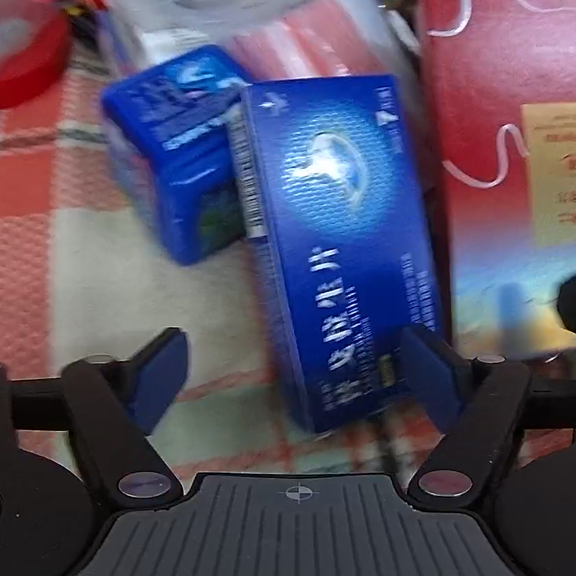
**Roughly how far is the blue box at x=321, y=152 from the cardboard box at x=546, y=96 in the actual scene? Roughly is fine. Tell me briefly.**
Somewhere around 86 mm.

**Give the true size of the blue box at x=321, y=152 along its longest axis. Roughly is fine. Answer in a sentence.**
That's around 109 mm.

**Looking at this photo, what's the depth of the cardboard box at x=546, y=96? Roughly is fine. Answer in a sentence.**
The cardboard box at x=546, y=96 sits about 166 mm away.

**depth of the blue box at x=321, y=152
Roughly is fine. Tell me briefly.**
155 mm, roughly.

